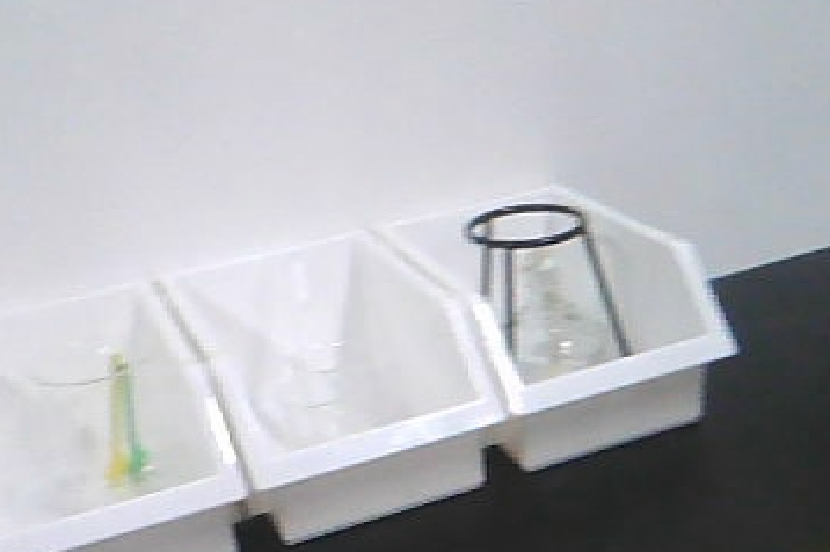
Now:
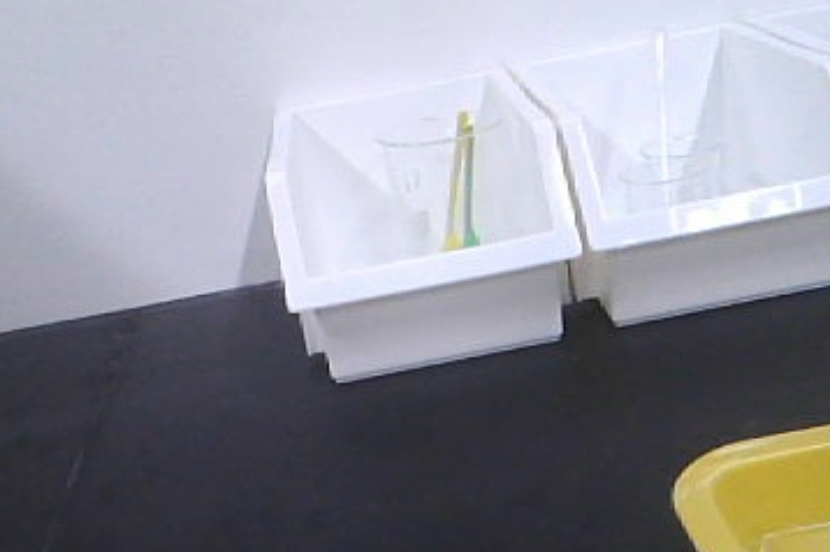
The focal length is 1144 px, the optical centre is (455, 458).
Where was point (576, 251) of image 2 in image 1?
[240, 493]
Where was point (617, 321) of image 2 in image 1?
[289, 540]
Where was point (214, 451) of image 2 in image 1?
out of view
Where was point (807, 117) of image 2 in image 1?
[437, 342]
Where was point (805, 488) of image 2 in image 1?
out of view
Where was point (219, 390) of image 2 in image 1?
out of view
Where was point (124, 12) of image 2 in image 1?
out of view
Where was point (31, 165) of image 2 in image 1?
out of view
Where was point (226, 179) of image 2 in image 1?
out of view
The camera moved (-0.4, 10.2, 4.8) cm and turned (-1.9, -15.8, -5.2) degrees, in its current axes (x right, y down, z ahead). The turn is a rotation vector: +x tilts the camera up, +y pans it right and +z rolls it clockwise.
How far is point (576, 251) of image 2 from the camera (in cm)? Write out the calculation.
Same point in image 1: (240, 493)
Lens distortion: small
With the camera's turn undone = (240, 493) rotated by (1.9, 15.8, 5.2) degrees = (557, 450)
Disparity in y = 450 − 251 = 199 px
Pixels from centre = 450 − 458 = -8 px
Depth = (focal length × move down − pixels from centre × move ahead) / disparity = (1144 × 10.2 − (-8) × 4.8) / 199 = (11668.8 − (-38.4)) / 199 = 11707.2 / 199 = 58.8 cm
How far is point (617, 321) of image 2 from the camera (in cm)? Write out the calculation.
Same point in image 1: (289, 540)
Lens distortion: small
With the camera's turn undone = (289, 540) rotated by (1.9, 15.8, 5.2) degrees = (601, 501)
Disparity in y = 501 − 321 = 180 px
Pixels from centre = 501 − 458 = 43 px
Depth = (focal length × move down − pixels from centre × move ahead) / disparity = (1144 × 10.2 − 43 × 4.8) / 180 = (11668.8 − 206.4) / 180 = 11462.4 / 180 = 63.7 cm
